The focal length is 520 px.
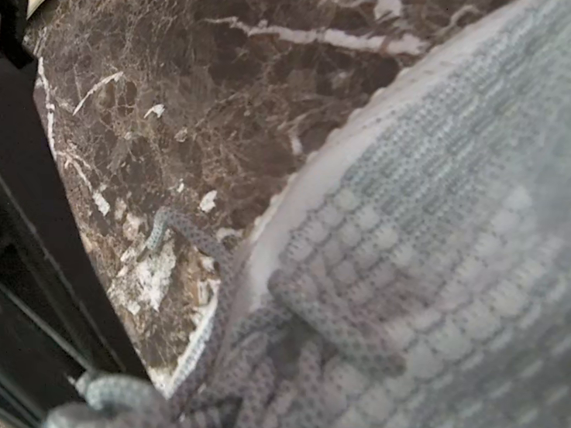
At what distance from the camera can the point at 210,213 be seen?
21.5 centimetres

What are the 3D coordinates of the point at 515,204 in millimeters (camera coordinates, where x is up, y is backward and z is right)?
(3, -129, 44)

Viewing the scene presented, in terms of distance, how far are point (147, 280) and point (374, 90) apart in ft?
0.369

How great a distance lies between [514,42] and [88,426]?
125 mm

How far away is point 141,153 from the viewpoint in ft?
0.809

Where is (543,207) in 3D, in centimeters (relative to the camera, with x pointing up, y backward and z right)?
(0.2, -12.7, 4.8)

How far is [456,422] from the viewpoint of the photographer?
120 mm

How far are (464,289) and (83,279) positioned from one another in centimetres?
7.8

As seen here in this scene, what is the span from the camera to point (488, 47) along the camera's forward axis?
0.481 feet

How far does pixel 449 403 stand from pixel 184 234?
0.122 meters

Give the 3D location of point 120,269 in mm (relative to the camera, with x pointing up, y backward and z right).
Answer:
(-25, -232, -75)

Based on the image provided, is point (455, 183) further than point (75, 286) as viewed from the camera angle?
Yes

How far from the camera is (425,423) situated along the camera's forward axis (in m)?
0.119

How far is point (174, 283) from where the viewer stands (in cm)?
21.4

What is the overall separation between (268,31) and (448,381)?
154 mm

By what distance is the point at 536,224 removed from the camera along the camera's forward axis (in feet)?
0.414

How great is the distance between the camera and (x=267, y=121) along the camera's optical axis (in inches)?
8.45

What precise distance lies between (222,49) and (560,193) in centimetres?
15.2

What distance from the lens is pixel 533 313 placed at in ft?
0.392
